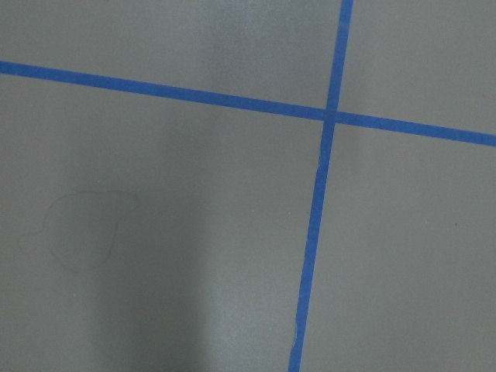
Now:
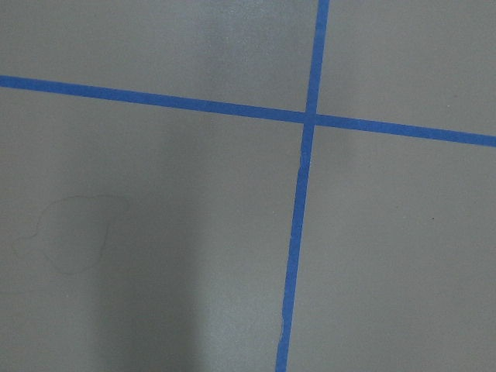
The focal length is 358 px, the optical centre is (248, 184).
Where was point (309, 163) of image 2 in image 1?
[328, 162]
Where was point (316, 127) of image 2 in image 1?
[337, 125]
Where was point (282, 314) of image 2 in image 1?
[296, 319]
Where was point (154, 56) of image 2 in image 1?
[168, 46]
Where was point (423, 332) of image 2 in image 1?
[441, 341]
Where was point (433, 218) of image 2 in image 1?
[456, 223]
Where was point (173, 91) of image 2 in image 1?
[187, 83]
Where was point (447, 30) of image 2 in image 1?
[477, 26]
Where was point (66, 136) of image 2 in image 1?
[74, 128]
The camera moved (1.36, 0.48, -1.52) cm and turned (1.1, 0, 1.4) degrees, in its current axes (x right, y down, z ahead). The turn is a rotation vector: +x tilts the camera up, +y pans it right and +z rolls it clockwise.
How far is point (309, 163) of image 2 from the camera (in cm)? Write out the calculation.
Match in image 1: (328, 162)
Lens distortion: small
Corrected for the turn = (328, 162) rotated by (-1.1, 0, -1.4) degrees = (327, 167)
Parallax in x = 327 - 309 = 18 px
Pixels from centre = 327 - 248 = 79 px
Depth = (focal length · move right - pixels from centre · move ahead) / parallax = (358 · 1.36 - 79 · (-1.52)) / 18 = (486.88 - (-120.08)) / 18 = 606.96 / 18 = 33.7 cm
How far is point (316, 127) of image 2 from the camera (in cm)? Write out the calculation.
Match in image 1: (337, 125)
Lens distortion: small
Corrected for the turn = (337, 125) rotated by (-1.1, 0, -1.4) degrees = (335, 130)
Parallax in x = 335 - 316 = 19 px
Pixels from centre = 335 - 248 = 87 px
Depth = (focal length · move right - pixels from centre · move ahead) / parallax = (358 · 1.36 - 87 · (-1.52)) / 19 = (486.88 - (-132.24)) / 19 = 619.12 / 19 = 32.6 cm
